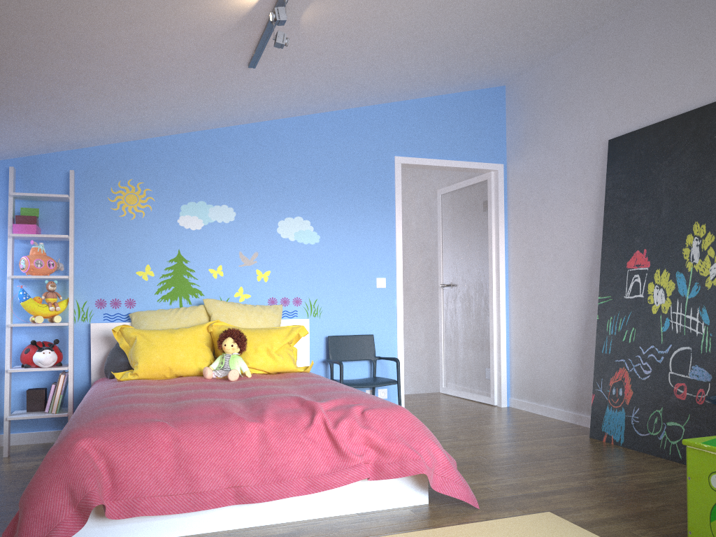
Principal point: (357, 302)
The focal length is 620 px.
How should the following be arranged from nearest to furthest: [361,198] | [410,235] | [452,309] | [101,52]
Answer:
1. [101,52]
2. [361,198]
3. [452,309]
4. [410,235]

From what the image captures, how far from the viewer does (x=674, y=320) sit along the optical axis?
3.57 m

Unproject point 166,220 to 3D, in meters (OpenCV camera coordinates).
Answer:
(-1.39, -0.59, 4.49)

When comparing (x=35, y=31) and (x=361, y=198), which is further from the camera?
(x=361, y=198)

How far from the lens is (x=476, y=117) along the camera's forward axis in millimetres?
5352

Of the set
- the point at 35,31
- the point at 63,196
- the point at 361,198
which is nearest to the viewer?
the point at 35,31

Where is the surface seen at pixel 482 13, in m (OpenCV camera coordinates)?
(0.70, -1.63, 3.49)

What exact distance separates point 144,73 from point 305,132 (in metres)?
1.80

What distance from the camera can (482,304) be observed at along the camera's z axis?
563cm

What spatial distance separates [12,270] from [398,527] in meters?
3.04

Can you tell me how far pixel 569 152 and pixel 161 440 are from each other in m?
3.64

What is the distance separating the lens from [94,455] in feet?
7.75

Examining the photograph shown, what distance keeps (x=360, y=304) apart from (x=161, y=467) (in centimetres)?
277

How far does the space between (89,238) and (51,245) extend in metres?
0.25

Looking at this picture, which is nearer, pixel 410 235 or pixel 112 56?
pixel 112 56

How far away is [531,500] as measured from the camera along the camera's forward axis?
111 inches

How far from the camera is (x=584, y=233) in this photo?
451 cm

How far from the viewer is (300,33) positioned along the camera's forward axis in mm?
3156

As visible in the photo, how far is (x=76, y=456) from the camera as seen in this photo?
2.31m

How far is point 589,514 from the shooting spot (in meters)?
2.64

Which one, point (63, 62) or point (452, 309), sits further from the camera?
point (452, 309)

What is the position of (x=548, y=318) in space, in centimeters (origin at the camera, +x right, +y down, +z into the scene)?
(151, 13, 492)

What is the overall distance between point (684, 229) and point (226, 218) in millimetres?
3063
